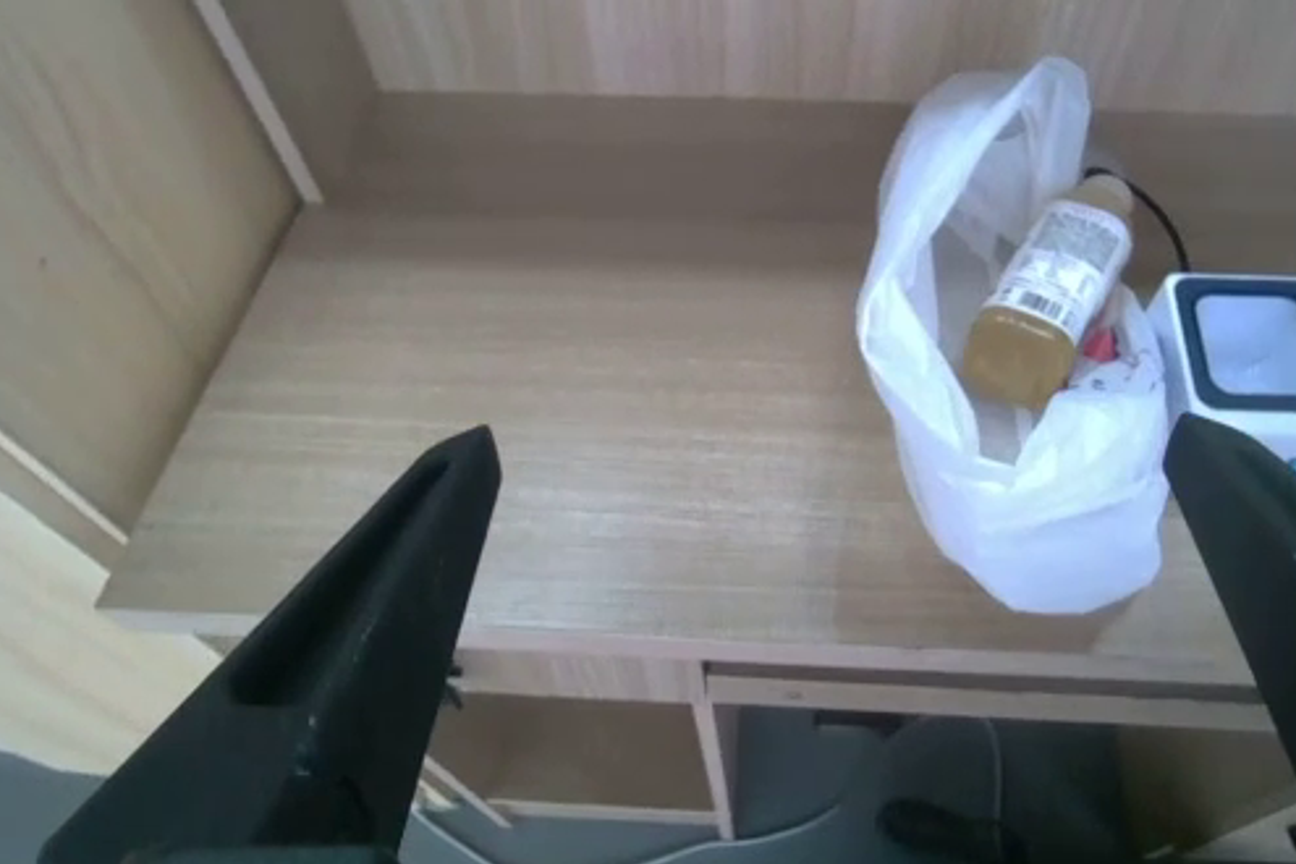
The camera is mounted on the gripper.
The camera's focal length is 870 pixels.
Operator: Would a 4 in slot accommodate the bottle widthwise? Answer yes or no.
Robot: yes
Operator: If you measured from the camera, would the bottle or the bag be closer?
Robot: the bag
